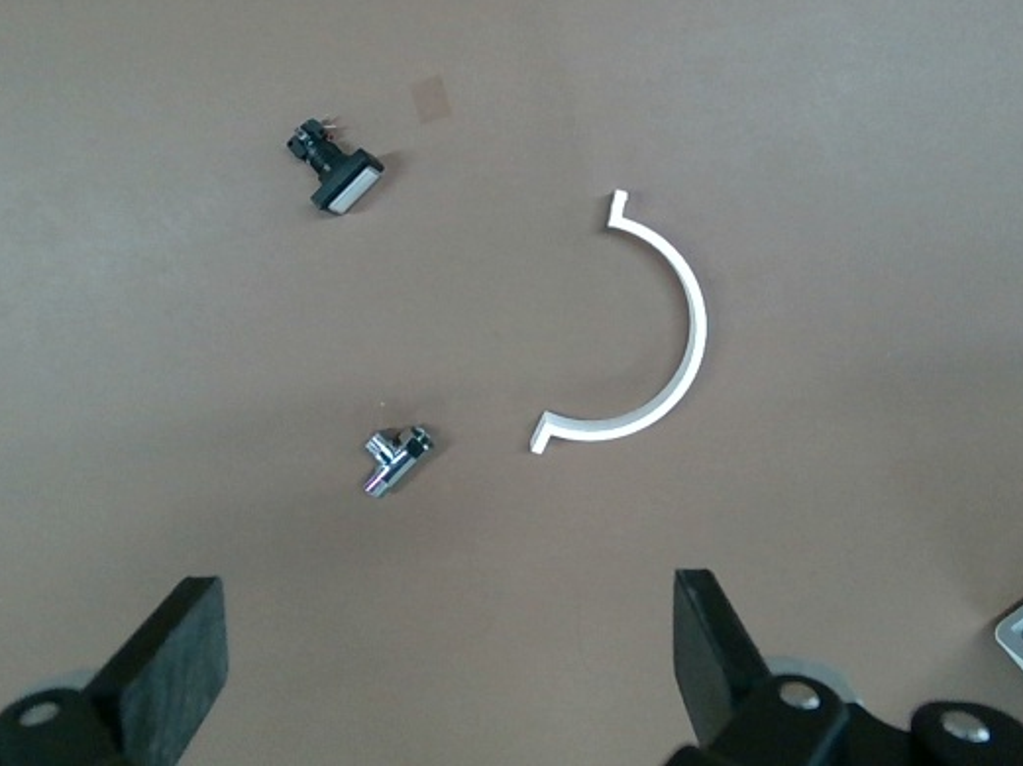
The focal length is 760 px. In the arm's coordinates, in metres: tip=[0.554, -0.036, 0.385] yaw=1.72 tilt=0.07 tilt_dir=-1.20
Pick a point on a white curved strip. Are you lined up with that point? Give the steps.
White curved strip: at (554, 427)
Going straight down, the gripper lands at: (522, 332)
Error right in the image ≈ 0.022 m
Error up in the image ≈ -0.066 m
Image right, in the arm's axes = (cos(yaw), sin(yaw)) = (cos(1.72), sin(1.72)) = (-0.149, 0.989)
Image up, in the arm's axes = (-sin(yaw), cos(yaw)) = (-0.989, -0.149)
Move = error right × image right + error up × image up = 0.022 × (-0.149, 0.989) + (-0.066) × (-0.989, -0.149) = (0.062, 0.032) m
Goal = tip + move = (0.554, -0.036) + (0.062, 0.032) = (0.616, -0.004) m
Length of the move = √(0.062² + 0.032²) = 0.070 m
Lined up (within 0.02 m)? 0.070 ≥ 0.02, so no
